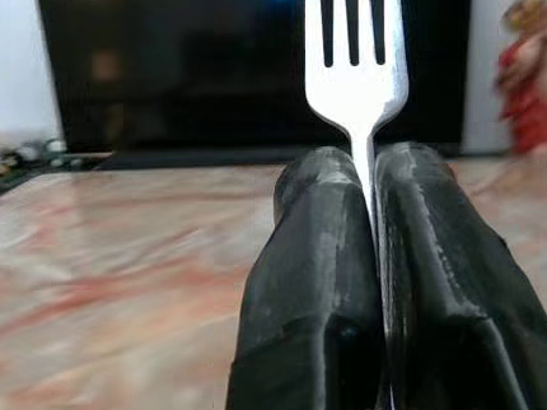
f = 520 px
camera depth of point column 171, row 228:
64.9 centimeters
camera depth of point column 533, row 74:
109.2 centimeters
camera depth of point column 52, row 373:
39.8 centimeters
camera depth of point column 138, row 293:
50.0 centimeters
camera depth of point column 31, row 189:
86.1 centimeters
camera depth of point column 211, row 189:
80.4 centimeters
